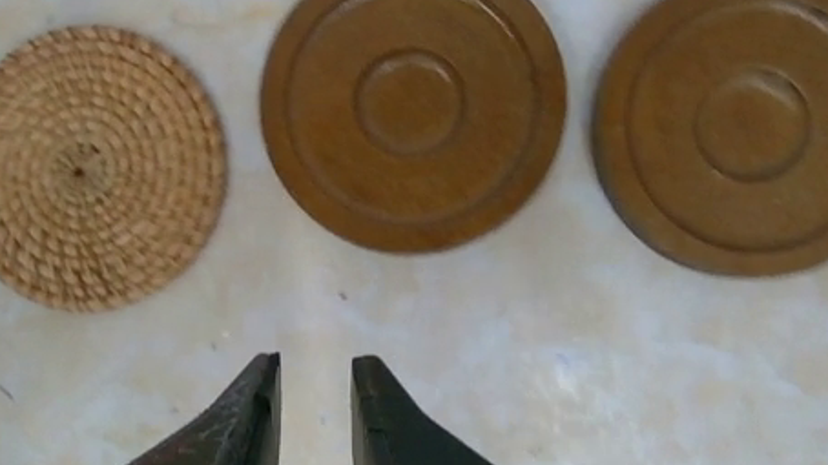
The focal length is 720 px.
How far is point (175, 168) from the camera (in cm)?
26.5
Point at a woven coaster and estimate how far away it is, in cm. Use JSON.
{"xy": [88, 141], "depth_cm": 26.7}
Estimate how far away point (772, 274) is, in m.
0.25
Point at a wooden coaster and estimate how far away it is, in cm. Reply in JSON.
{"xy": [413, 86], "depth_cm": 25.8}
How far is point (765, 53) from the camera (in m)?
0.25
